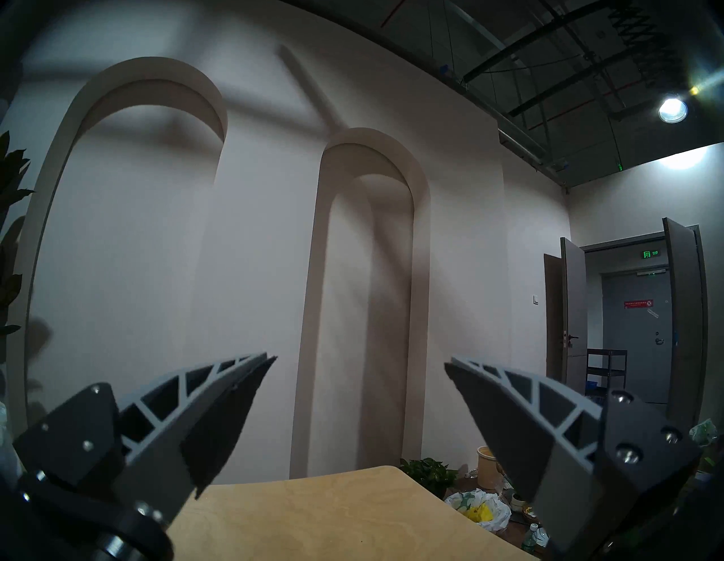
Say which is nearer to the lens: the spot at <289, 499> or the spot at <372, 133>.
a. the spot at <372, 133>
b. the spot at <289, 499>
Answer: b. the spot at <289, 499>
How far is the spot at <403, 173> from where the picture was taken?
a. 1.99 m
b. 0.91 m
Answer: a. 1.99 m
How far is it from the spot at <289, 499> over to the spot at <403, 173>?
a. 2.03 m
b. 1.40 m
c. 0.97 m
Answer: a. 2.03 m
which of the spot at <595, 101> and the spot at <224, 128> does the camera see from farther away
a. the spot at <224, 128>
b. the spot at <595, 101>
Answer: b. the spot at <595, 101>
